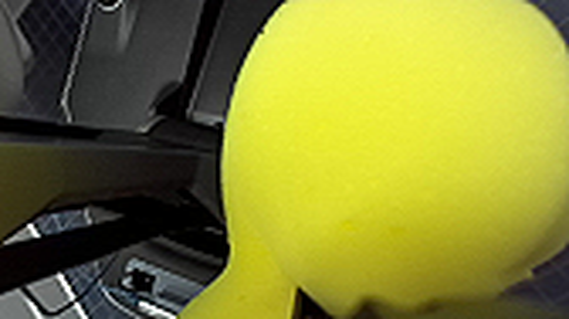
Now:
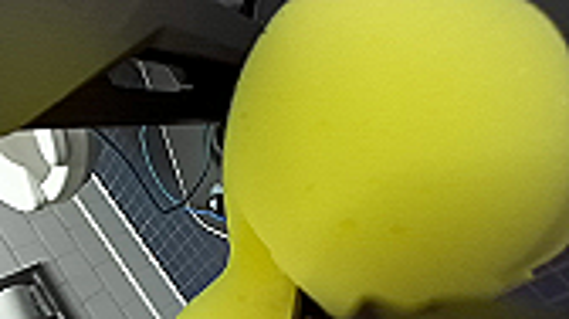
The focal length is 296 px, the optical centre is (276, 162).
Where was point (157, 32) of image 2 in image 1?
[62, 197]
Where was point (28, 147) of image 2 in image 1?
out of view
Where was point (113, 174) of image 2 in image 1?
hidden
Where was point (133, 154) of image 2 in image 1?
hidden
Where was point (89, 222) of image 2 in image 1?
out of view
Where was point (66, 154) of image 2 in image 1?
out of view
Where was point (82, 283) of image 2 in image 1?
out of view
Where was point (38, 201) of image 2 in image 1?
out of view
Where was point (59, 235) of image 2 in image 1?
out of view
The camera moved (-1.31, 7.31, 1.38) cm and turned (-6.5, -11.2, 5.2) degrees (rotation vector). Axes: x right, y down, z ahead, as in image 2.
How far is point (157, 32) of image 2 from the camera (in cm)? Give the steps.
Same point in image 1: (62, 197)
Lens distortion: small
Corrected for the turn = (62, 197) rotated by (6.5, 11.2, -5.2) degrees = (144, 176)
Shift in y = 176 − 32 = 144 px
Pixels from centre = 176 − 162 = 14 px
Depth = (focal length × move down − pixels from centre × move ahead) ÷ shift = (296 × 7.31 − 14 × 1.38) ÷ 144 = (2163.76 − 19.32) ÷ 144 = 2144.44 ÷ 144 = 14.9 cm
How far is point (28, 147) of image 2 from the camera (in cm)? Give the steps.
Same point in image 1: out of view, so can't triangulate
Depth by eye ≈ 62.9 cm
